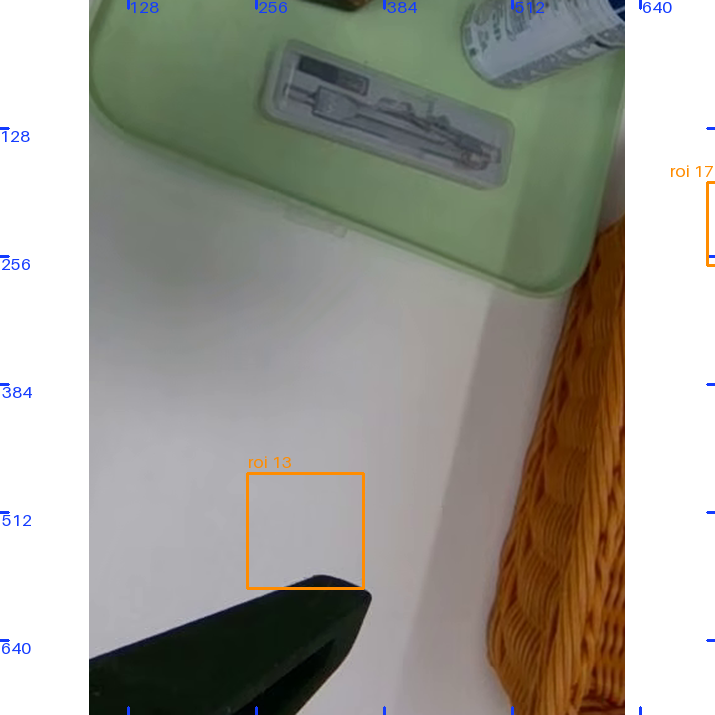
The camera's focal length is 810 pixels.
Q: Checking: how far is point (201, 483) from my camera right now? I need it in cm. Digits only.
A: 34.6
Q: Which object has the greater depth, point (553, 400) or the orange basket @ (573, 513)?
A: point (553, 400)
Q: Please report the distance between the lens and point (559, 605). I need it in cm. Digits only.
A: 33.1
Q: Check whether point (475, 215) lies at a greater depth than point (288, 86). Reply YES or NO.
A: YES
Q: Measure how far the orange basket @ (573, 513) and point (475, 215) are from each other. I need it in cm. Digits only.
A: 14.1
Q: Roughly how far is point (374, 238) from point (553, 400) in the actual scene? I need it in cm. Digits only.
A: 12.1
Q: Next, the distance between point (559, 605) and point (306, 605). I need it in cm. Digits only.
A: 23.5
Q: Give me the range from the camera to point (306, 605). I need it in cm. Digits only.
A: 11.9
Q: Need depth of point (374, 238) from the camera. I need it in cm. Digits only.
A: 37.1
